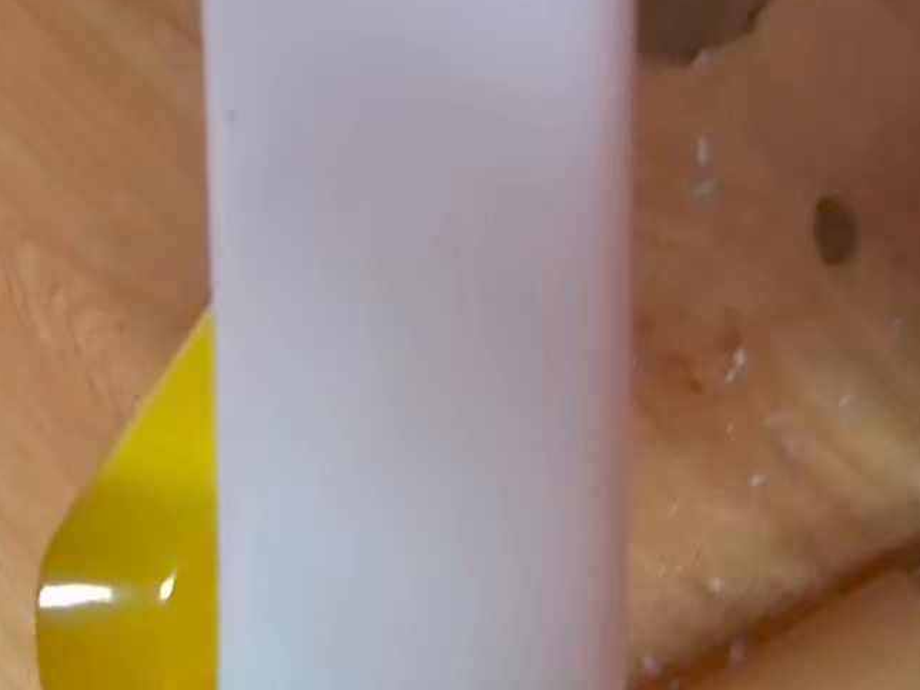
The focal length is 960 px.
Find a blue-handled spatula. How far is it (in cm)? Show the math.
Position in the image: (415, 214)
Opposite edges: (219, 477), (621, 470)
Size in pixels = √((621 - 219)² + (477 - 470)²) = 402 px
Physical size ≈ 3.1 cm
Depth = focal length × physical size / size in pixels = 960 × 3.1 / 402 = 7.4 cm
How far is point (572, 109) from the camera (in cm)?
7.0
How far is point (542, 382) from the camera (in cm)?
7.1
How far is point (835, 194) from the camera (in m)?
0.192
